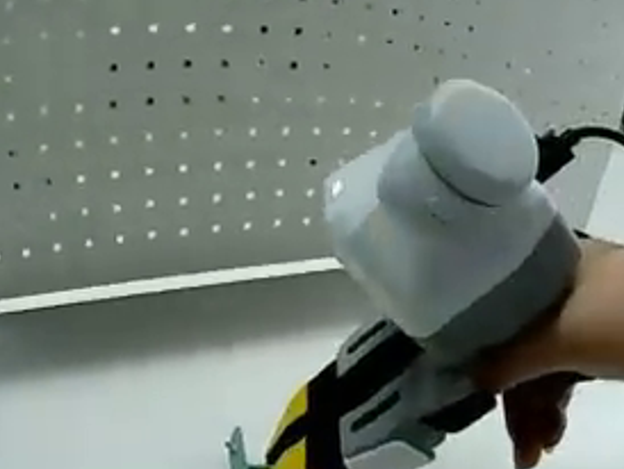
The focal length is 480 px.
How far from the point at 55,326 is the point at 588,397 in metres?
0.409

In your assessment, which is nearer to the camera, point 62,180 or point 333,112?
point 62,180

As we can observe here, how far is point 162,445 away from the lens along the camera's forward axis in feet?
0.807

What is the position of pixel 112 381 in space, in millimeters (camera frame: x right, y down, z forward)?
(-133, 91, 286)

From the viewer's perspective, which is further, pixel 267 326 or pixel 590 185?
pixel 590 185

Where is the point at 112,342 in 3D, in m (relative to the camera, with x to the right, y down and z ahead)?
(-0.145, 0.073, 0.321)

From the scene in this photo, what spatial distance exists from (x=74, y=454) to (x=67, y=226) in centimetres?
16.9

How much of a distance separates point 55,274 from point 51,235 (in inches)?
1.30

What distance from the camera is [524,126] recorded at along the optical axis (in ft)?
0.426

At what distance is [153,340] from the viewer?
328 mm

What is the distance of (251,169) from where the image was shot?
1.217ft

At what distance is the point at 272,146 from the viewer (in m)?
0.368

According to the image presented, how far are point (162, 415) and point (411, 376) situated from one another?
16.7 cm

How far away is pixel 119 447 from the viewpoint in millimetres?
240

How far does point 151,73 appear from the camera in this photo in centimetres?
30.9

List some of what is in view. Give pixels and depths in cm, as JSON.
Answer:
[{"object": "white perforated mounting plate", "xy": [242, 76], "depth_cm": 33.4}, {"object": "green hook", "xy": [242, 467], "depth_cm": 22.1}]

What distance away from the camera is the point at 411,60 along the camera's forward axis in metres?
0.375

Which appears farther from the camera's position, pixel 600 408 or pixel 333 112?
pixel 333 112
